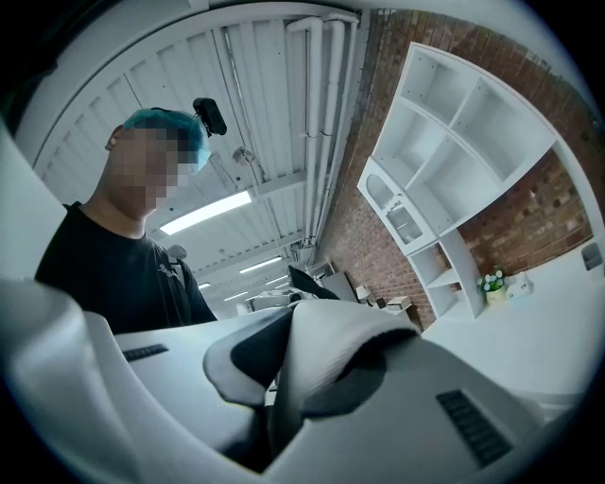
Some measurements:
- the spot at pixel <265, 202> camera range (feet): 7.8
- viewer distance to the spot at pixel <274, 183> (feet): 6.4
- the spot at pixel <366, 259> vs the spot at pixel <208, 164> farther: spot at pixel <366, 259>
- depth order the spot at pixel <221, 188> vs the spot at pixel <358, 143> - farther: spot at pixel <221, 188>
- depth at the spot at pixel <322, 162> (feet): 5.0
